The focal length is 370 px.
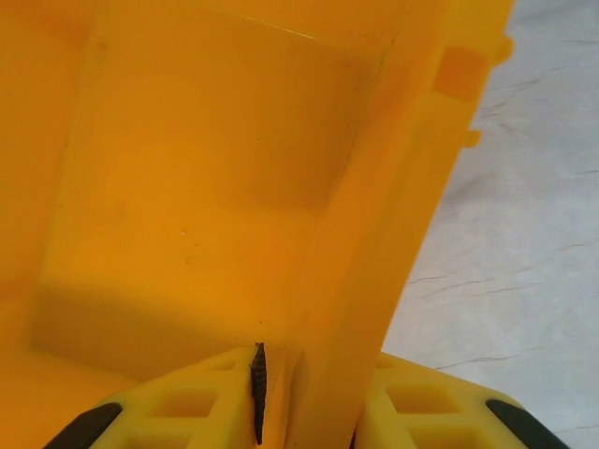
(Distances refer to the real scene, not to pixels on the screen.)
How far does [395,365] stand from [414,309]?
0.222ft

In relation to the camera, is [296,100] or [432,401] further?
[296,100]

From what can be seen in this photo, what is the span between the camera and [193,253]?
0.138 metres

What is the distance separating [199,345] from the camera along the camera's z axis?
5.58 inches

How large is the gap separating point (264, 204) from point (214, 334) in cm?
5.4

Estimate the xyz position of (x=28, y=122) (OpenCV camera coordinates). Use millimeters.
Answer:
(-90, -35, 123)

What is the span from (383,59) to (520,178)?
6.5 centimetres

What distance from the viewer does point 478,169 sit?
13.2 cm

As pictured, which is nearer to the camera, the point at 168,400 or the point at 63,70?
the point at 168,400

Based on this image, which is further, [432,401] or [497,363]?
[497,363]

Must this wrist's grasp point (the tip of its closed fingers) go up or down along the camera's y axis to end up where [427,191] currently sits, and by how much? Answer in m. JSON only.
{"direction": "up", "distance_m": 0.040}

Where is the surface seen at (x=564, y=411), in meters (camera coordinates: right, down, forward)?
(0.106, 0.073, 0.143)

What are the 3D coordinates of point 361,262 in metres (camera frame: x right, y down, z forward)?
(0.010, 0.006, 0.056)

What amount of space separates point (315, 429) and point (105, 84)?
0.435 ft

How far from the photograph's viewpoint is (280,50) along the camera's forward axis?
12.7cm

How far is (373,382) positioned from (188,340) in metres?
0.093

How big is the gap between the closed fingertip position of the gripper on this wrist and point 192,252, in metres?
0.065

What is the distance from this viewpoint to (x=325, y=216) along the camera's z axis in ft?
0.423

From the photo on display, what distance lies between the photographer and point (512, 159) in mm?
131

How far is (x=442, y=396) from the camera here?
6.6 centimetres

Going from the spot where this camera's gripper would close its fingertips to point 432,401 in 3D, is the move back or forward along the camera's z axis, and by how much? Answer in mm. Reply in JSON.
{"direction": "back", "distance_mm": 24}

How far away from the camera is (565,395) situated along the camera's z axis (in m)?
0.142

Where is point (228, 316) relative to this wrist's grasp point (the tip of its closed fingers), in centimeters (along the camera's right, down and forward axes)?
(-2.7, 0.0, 4.7)

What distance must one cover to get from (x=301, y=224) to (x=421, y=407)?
0.076 meters

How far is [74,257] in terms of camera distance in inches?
5.56
